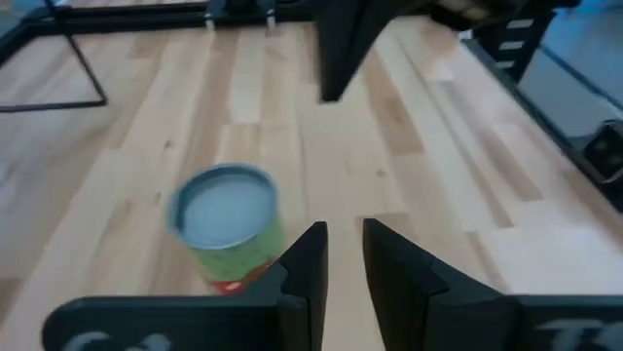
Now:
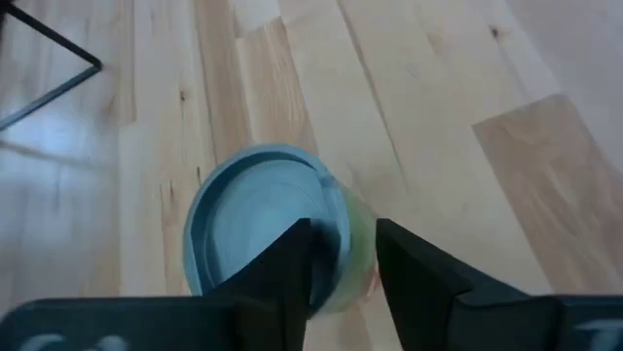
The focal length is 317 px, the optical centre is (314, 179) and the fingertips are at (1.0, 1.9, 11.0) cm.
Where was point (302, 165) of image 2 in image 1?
[263, 184]
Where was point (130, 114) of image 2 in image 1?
[117, 142]
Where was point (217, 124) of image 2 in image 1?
[188, 170]
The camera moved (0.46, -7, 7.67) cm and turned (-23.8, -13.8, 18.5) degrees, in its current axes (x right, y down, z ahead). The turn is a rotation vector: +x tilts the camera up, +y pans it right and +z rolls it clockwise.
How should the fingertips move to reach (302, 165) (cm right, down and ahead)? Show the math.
Same point in image 1: (263, 184)
Lens distortion: small
With the camera's turn undone = (263, 184) rotated by (23.8, 13.8, -18.5) degrees = (321, 52)
Disparity in y = 52 - 165 = -113 px
Pixels from centre = 52 - 179 = -127 px
Depth = (focal length * move down - pixels from centre * move ahead) / disparity = (317 * (-7) - (-127) * 7.67) / (-113) = (-2219 - (-974.09)) / (-113) = -1244.91 / (-113) = 11.0 cm
Right of the camera = (x - centre x) * depth / focal length = (302 - 314) * 11.0 / 317 = -0.4 cm
Down from the camera = (y - centre y) * depth / focal length = (165 - 179) * 11.0 / 317 = -0.5 cm
From the fingertips = (right, down, depth) - fingertips = (-0.4, -0.5, 11.0) - (1.0, 1.9, 11.0) = (-1.4, -2.4, 0.0) cm
Between the fingers? no
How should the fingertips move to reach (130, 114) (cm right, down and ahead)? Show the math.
Same point in image 1: (117, 142)
Lens distortion: small
With the camera's turn undone = (117, 142) rotated by (23.8, 13.8, -18.5) degrees = (175, 64)
Disparity in y = 64 - 114 = -50 px
Pixels from centre = 64 - 179 = -115 px
Depth = (focal length * move down - pixels from centre * move ahead) / disparity = (317 * (-7) - (-115) * 7.67) / (-50) = (-2219 - (-882.05)) / (-50) = -1336.95 / (-50) = 26.7 cm
Right of the camera = (x - centre x) * depth / focal length = (130 - 314) * 26.7 / 317 = -15.5 cm
Down from the camera = (y - centre y) * depth / focal length = (114 - 179) * 26.7 / 317 = -5.5 cm
From the fingertips = (right, down, depth) - fingertips = (-15.5, -5.5, 26.7) - (1.0, 1.9, 11.0) = (-16.5, -7.4, 15.7) cm
Between the fingers? no
